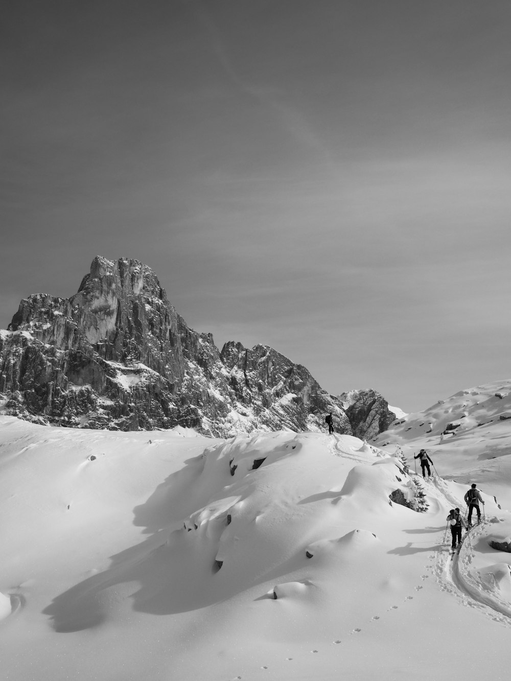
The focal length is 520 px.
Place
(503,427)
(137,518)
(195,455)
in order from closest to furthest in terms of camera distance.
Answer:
(137,518)
(195,455)
(503,427)

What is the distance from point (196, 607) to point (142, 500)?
15996 mm

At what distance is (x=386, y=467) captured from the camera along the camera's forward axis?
2395 cm

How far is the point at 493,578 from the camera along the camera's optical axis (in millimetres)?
14500

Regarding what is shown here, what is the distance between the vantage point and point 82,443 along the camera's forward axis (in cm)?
3822

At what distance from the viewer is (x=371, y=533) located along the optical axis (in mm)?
17750

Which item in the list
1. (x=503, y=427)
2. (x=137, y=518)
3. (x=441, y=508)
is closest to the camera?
(x=441, y=508)

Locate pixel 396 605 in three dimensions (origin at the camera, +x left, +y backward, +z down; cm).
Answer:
(-379, -1391, 714)

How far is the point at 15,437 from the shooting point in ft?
135

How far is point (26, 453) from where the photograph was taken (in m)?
36.1

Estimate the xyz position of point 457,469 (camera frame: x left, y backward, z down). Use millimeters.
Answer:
(-19415, -49750, 12451)

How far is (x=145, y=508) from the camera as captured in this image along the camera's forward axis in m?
31.6

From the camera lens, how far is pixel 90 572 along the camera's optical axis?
24.5m

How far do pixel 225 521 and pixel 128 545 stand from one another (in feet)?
25.4

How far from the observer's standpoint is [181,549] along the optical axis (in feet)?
71.3

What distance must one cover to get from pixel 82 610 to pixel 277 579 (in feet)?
27.8

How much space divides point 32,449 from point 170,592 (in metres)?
21.7

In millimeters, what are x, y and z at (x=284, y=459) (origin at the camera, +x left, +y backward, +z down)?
(-1602, -28172, 6493)

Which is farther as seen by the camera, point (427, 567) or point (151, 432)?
point (151, 432)

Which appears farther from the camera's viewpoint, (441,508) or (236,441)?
(236,441)

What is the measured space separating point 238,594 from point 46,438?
87.4ft

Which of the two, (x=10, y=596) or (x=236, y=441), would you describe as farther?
(x=236, y=441)

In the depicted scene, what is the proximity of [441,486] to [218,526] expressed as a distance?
1267 centimetres
